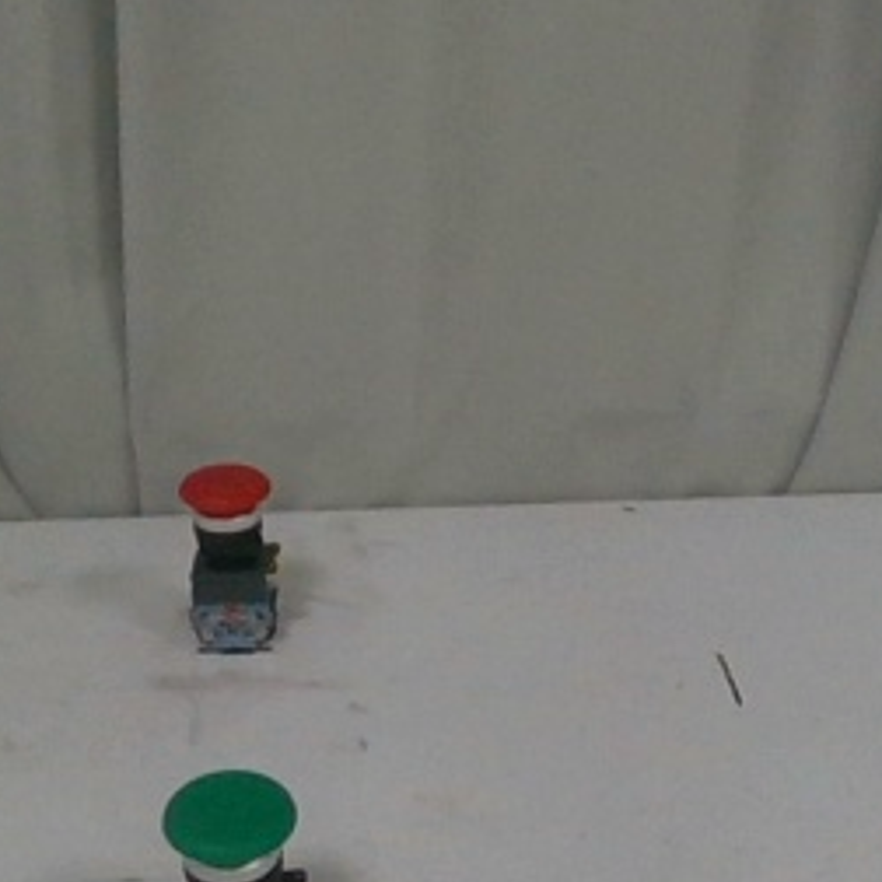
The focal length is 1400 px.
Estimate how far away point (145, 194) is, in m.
0.596
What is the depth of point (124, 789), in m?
0.531
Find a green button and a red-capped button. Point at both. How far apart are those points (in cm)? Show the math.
Green button: pixel (232, 820), depth ≈ 40.1 cm
Red-capped button: pixel (222, 491), depth ≈ 58.1 cm
Gap in the image plane ≈ 11.0 cm
Depth gap = 58.1 - 40.1 = 18.0 cm
Total distance = √(gap in the image plane² + depth gap²) = √(11.0² + 18.0²) = 21.1 cm
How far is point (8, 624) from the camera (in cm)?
63.1
